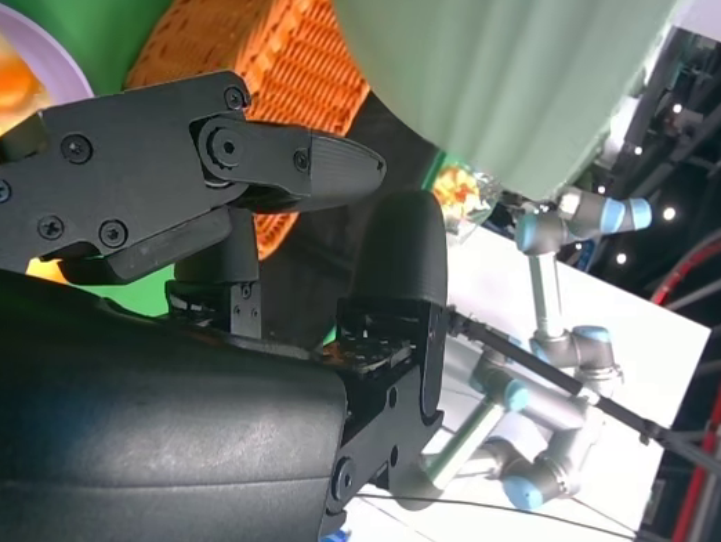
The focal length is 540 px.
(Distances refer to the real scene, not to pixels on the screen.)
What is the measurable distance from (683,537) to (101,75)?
4176mm

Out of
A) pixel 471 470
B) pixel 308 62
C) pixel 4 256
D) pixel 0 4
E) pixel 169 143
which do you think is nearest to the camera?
pixel 4 256

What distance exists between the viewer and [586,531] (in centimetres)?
186.5

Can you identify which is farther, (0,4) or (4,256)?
(0,4)

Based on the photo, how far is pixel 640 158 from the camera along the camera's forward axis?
4658 millimetres

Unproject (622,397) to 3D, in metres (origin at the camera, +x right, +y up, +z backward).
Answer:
(0.888, -0.429, -1.844)

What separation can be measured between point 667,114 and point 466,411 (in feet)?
12.939

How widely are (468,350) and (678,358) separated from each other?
0.801m

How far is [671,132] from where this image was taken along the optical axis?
14.807 ft

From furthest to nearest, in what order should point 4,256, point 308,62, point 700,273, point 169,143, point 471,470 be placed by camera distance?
point 700,273 → point 471,470 → point 308,62 → point 169,143 → point 4,256

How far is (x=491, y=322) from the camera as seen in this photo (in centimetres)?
199.3

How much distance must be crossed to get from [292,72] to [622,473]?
1862 millimetres

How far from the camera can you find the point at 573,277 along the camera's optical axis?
77.30 inches

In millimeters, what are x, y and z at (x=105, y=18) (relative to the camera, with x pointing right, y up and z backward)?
(-144, 142, -292)

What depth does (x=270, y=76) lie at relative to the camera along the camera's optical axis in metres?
0.454

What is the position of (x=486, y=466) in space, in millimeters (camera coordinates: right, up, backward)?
(381, -589, -1646)

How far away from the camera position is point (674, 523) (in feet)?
12.541

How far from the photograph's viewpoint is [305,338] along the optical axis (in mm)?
951

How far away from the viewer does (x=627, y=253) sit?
486.7cm

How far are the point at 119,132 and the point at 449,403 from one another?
1.810 m

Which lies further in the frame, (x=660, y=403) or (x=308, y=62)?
(x=660, y=403)

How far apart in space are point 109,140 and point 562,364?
1801mm

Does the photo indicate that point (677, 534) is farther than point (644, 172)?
No
